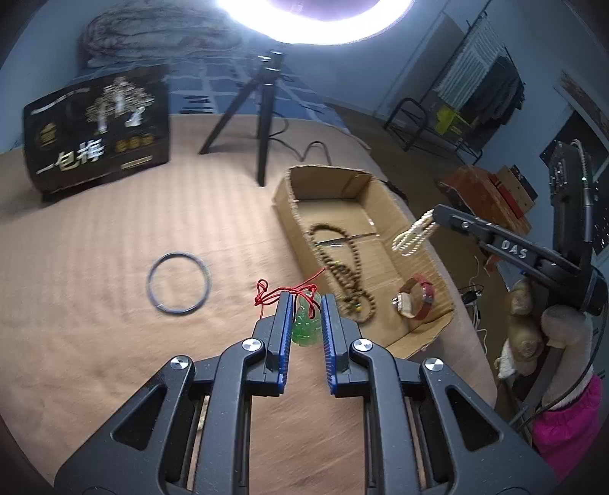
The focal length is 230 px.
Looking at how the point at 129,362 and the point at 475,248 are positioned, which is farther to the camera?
the point at 475,248

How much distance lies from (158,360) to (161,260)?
0.11 meters

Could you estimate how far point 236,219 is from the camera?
0.978 ft

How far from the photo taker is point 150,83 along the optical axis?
0.21m

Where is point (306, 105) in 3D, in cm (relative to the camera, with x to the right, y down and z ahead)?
(0.5, -42.5, 65.5)

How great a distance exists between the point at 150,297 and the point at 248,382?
0.648 feet

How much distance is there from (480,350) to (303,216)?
432 millimetres

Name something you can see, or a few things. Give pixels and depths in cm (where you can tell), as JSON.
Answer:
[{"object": "cardboard box", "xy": [284, 208], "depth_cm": 29.2}, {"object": "green pendant", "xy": [305, 329], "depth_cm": 12.4}, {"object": "pearl bracelet", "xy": [415, 238]}, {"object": "red-strapped watch", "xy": [413, 301], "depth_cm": 31.2}, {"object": "bed", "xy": [95, 305]}]

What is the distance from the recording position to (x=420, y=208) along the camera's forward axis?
1.23 m

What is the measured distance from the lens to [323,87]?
5.125ft

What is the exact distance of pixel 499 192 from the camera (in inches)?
52.59

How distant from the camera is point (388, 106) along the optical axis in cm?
188.2

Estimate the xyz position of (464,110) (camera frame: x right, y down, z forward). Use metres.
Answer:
(1.586, -1.281, 1.664)

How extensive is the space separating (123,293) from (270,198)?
0.789 ft

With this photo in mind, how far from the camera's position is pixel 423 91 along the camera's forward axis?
1768 millimetres

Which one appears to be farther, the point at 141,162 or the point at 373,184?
the point at 373,184

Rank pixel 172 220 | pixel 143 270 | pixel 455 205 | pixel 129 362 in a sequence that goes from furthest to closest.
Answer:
1. pixel 455 205
2. pixel 172 220
3. pixel 143 270
4. pixel 129 362

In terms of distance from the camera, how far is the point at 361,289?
11.49 inches
